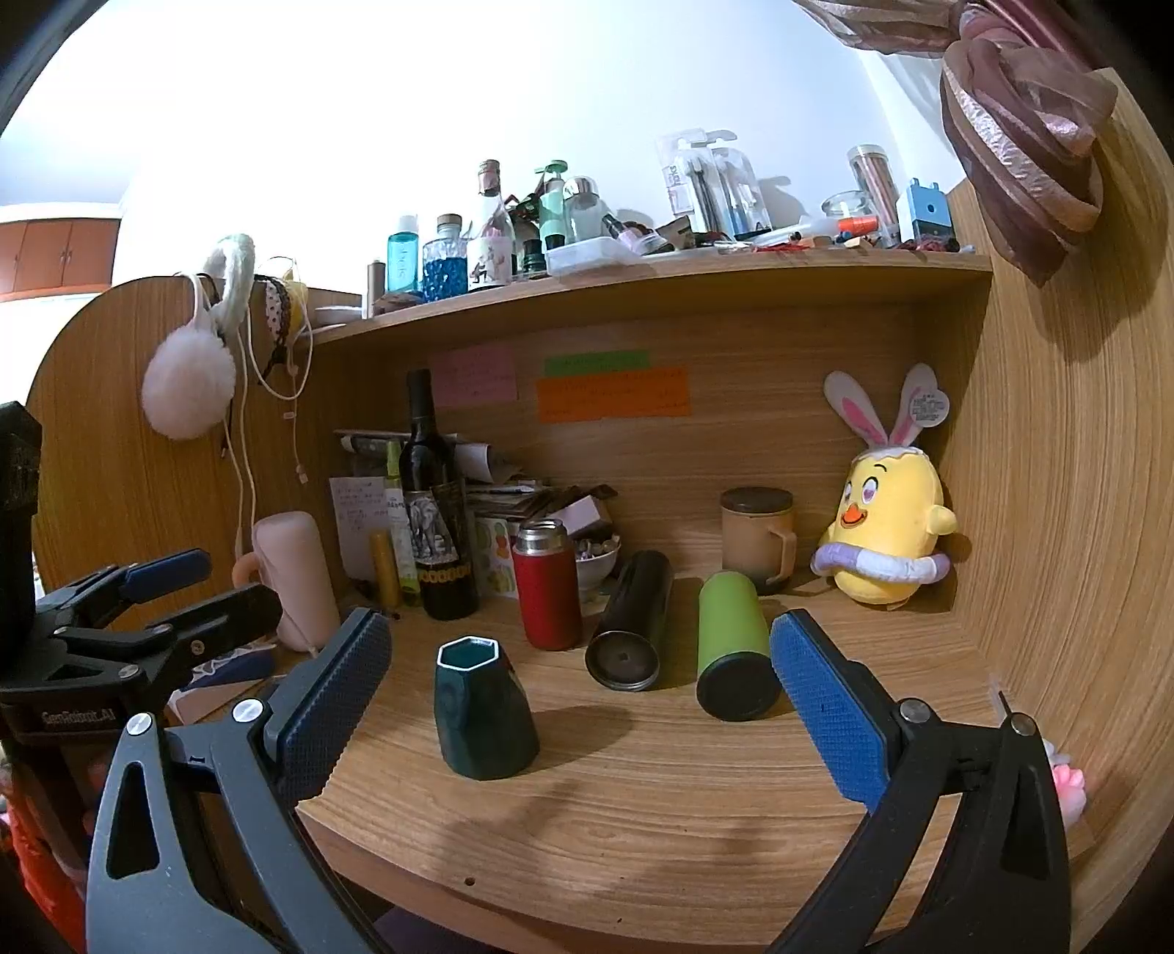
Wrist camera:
Does the red flask have a width larger than 0.025 meters? Write 1 for yes and 0 for no.
1
Between the wine bottle at 434,488 and the black metal cylinder, which is at greater depth? Tell me briefly.
The wine bottle is more distant.
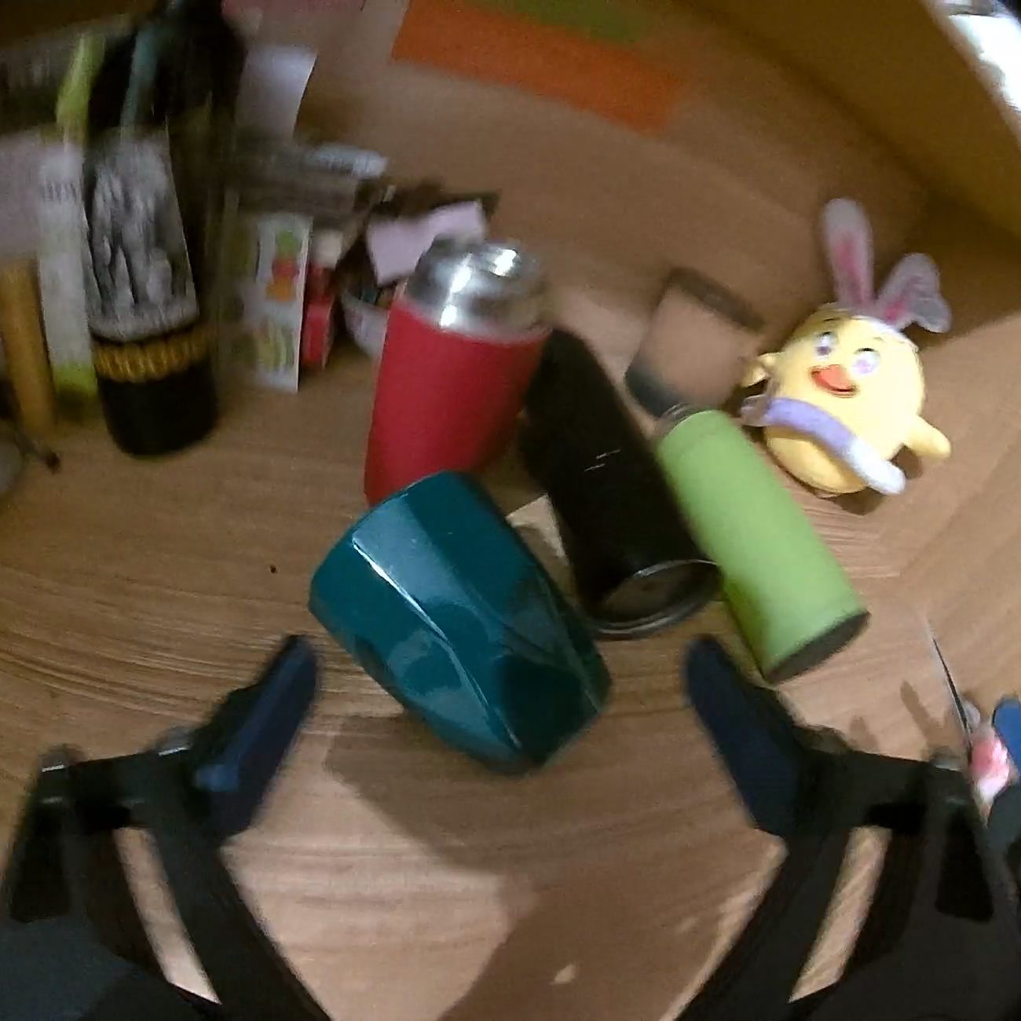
Does the glossy dark teal faceted cup have a width larger than 0.1 meters? Write 1 for yes and 0 for no.
0
Between the glossy dark teal faceted cup and the yellow chick plush, which is at greater depth? Tell me briefly.
The yellow chick plush is more distant.
